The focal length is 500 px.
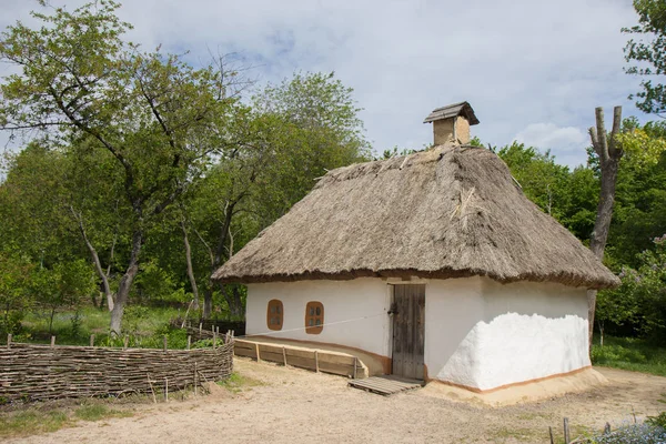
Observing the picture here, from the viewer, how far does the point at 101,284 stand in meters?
34.0

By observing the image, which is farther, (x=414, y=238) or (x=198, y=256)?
(x=198, y=256)

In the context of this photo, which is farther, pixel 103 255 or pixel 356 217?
pixel 103 255

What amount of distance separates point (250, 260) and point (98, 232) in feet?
44.9

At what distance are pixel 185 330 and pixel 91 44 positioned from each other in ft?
24.1

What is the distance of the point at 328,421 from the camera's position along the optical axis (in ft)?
26.1

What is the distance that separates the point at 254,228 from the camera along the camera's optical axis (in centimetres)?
2898

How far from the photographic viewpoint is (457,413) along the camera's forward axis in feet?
28.4

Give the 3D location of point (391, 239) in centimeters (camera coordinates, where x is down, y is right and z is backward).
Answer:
(39, 134, -1152)

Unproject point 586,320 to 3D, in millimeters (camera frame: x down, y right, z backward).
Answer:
(2621, 6768, -13414)

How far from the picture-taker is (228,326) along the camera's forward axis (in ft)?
58.6

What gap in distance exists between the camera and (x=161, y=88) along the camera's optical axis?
12922mm

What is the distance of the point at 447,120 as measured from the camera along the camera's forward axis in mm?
15234

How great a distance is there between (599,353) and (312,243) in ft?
34.4

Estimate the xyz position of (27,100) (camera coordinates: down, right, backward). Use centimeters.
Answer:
(-281, -706, -1160)

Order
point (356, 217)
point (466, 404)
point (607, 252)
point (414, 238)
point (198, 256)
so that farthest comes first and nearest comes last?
point (198, 256)
point (607, 252)
point (356, 217)
point (414, 238)
point (466, 404)

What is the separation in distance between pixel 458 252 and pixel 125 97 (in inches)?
352

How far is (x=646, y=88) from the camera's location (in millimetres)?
15586

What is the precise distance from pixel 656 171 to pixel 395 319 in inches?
928

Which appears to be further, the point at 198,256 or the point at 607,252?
the point at 198,256

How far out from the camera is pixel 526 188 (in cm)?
2784

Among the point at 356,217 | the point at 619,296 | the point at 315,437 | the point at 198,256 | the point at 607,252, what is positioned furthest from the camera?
the point at 198,256

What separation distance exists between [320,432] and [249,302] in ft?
27.6
